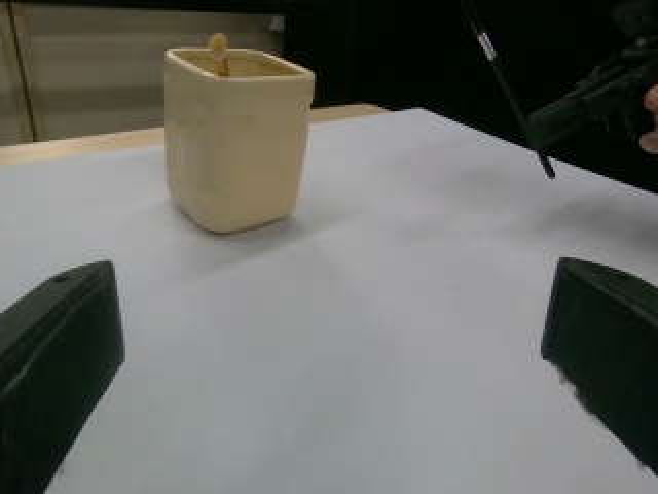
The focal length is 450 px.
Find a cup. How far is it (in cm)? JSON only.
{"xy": [237, 114], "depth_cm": 26.4}
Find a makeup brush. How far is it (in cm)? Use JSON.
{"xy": [218, 40], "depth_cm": 23.7}
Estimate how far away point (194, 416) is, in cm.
19.3
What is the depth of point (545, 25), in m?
1.020
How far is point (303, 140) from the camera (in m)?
0.309
